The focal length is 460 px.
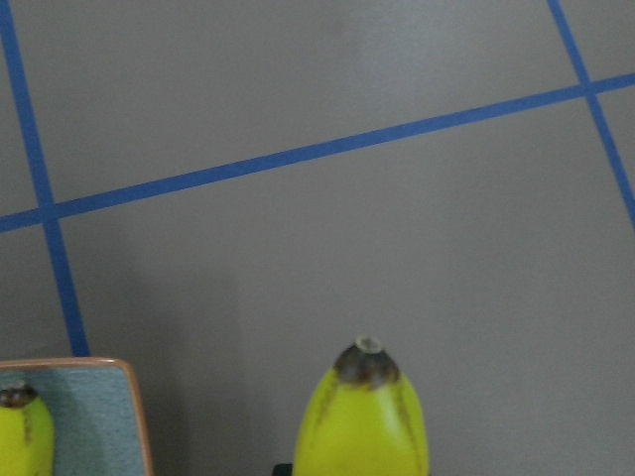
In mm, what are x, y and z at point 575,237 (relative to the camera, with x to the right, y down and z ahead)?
(182, -2, 323)

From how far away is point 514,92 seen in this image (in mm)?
334

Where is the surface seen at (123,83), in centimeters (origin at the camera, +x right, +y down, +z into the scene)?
(-13.1, -10.5, 31.0)

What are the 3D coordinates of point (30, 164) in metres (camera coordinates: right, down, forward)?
(-0.186, -0.049, 0.298)

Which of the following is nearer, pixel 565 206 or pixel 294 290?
pixel 294 290

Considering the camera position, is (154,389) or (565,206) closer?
(154,389)

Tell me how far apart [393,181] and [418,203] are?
2.3 centimetres

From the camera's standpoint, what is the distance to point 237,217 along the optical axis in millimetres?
305

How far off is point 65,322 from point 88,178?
9.3 cm

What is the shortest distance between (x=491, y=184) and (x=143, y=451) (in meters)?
0.27

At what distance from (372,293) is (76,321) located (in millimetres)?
189

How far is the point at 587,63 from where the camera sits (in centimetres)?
34.2

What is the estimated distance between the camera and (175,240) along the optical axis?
300 mm

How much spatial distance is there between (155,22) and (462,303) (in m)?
0.29

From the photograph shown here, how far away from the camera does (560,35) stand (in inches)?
13.53

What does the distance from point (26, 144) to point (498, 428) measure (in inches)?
14.20

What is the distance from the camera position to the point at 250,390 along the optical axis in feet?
0.96

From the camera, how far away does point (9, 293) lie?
28.7 centimetres

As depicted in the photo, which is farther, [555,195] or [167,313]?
[555,195]

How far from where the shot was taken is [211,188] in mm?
306

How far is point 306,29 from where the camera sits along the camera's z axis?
12.86 inches
